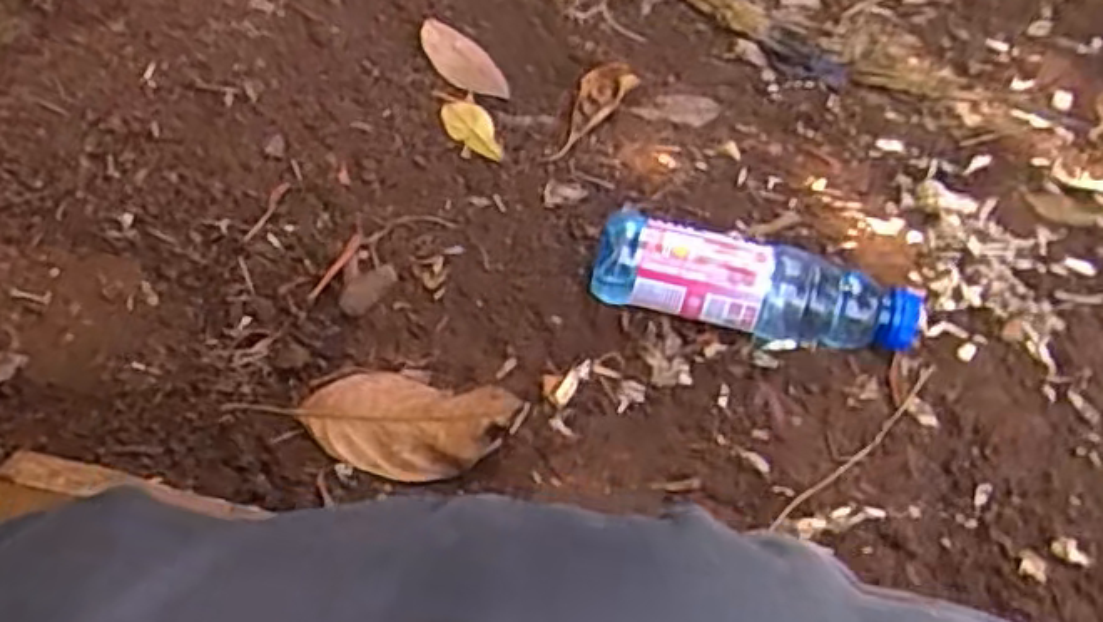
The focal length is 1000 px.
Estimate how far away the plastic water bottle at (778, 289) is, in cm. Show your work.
Edges: (596, 249), (921, 331)
Physical size ≈ 23.1 cm
Size in pixels = √((921 − 596)² + (331 − 249)²) = 335 px
Distance from the camera = focal length × physical size ÷ size in pixels = 1000 × 23.1 ÷ 335 = 69.0 cm
